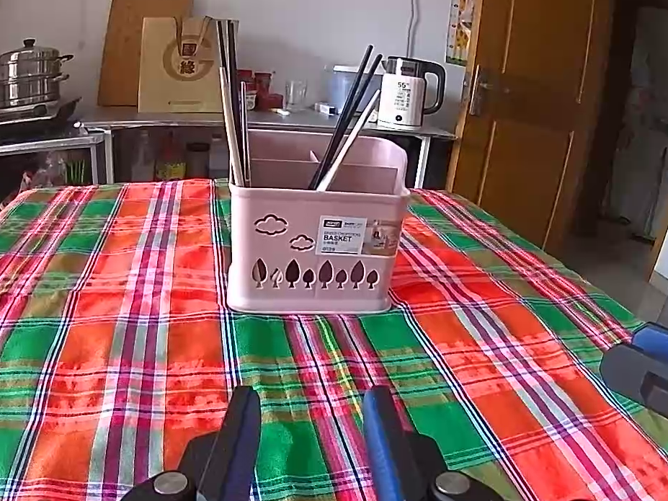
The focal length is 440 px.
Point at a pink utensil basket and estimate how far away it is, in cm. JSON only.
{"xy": [306, 252], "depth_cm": 36.3}
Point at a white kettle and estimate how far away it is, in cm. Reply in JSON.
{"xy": [402, 86], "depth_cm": 127.6}
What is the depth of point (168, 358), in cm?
30.9
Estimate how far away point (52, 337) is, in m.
0.305
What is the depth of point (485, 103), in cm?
138.0
